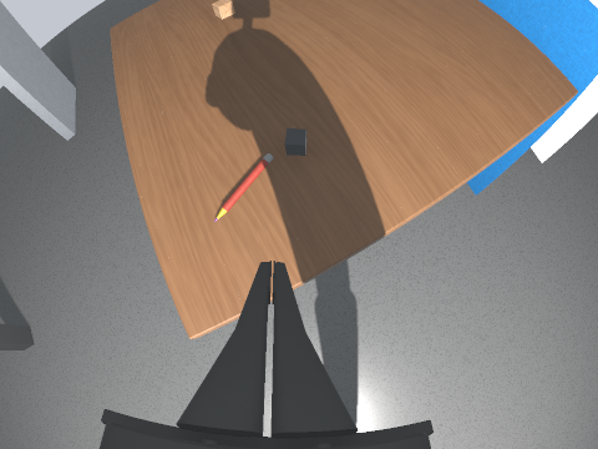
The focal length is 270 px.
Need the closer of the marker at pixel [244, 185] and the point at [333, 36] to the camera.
marker at pixel [244, 185]
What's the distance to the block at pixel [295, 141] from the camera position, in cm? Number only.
35.0
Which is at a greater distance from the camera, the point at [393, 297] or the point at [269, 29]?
point at [393, 297]
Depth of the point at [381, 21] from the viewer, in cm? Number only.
47.6
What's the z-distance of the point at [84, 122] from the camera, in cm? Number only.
142.1
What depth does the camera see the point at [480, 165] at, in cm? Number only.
35.8
